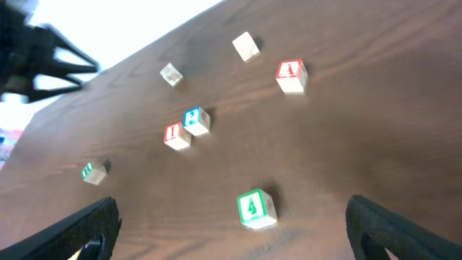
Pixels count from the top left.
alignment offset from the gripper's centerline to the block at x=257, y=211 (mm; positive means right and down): 28, 102
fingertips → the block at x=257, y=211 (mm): 151
